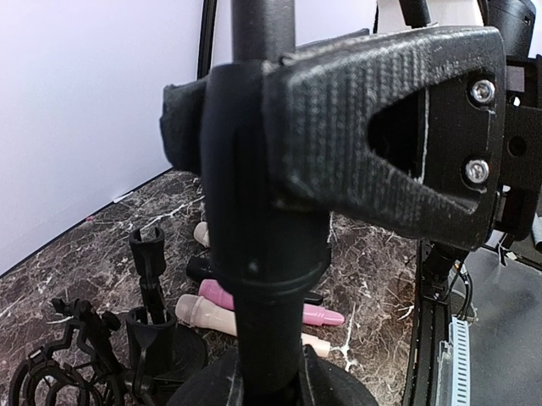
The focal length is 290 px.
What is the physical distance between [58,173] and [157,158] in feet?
1.078

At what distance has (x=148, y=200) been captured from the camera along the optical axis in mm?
676

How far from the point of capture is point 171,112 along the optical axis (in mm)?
51

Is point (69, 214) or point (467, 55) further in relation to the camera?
point (69, 214)

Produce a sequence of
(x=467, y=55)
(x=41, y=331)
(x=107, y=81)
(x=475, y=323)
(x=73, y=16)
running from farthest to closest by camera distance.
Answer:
1. (x=107, y=81)
2. (x=475, y=323)
3. (x=73, y=16)
4. (x=41, y=331)
5. (x=467, y=55)

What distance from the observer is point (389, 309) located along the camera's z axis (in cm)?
47.8

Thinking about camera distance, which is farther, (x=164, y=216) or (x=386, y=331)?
(x=164, y=216)

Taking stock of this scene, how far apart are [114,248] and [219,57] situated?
62.5 cm

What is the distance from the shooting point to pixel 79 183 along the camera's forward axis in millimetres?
564

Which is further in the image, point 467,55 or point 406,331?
point 406,331

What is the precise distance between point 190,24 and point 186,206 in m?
0.520

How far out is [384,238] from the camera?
2.171 ft

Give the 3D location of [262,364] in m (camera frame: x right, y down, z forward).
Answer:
(0.000, 0.041, 0.066)

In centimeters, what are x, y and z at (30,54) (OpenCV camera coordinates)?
(-41.4, -26.5, 34.9)

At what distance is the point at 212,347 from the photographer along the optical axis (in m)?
0.385

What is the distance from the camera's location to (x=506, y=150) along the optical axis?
0.241ft

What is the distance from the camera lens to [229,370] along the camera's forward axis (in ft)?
0.242

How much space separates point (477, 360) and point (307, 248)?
1.843 ft

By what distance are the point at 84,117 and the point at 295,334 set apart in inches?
25.12

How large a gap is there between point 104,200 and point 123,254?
0.214m

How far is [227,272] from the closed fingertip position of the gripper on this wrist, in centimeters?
5.5

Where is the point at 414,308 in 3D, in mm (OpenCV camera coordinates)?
(288, 200, 481)

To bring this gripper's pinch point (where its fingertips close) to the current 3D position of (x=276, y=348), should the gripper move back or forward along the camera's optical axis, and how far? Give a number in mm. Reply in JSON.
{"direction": "back", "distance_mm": 29}

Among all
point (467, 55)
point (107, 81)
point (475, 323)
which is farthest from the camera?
point (107, 81)

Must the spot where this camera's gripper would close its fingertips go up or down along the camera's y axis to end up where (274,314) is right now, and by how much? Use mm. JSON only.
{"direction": "up", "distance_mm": 30}

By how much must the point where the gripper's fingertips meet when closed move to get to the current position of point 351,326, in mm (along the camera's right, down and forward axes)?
(143, 150, 350)

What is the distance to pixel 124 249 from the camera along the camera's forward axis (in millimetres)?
525
